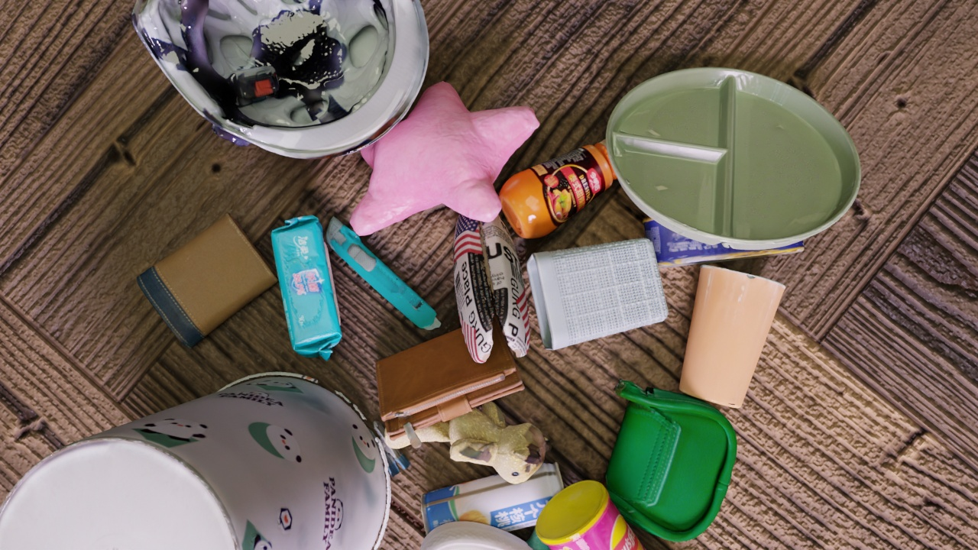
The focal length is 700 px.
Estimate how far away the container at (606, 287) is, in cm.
66.4
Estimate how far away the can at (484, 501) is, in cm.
66.7
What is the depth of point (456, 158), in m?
0.64
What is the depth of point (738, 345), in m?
0.63
